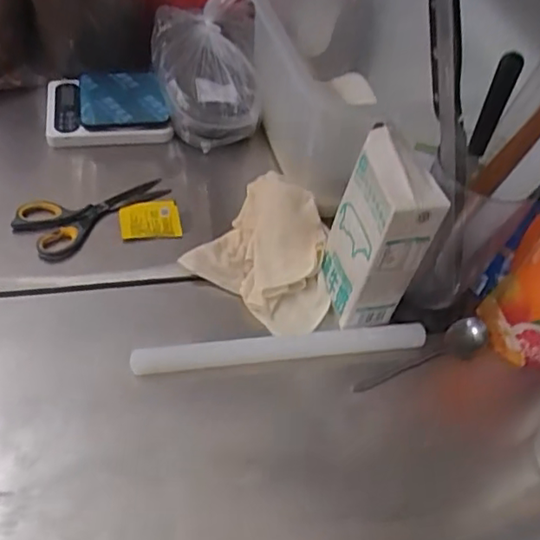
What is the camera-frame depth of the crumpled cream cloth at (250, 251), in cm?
72.5
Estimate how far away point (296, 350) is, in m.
0.648
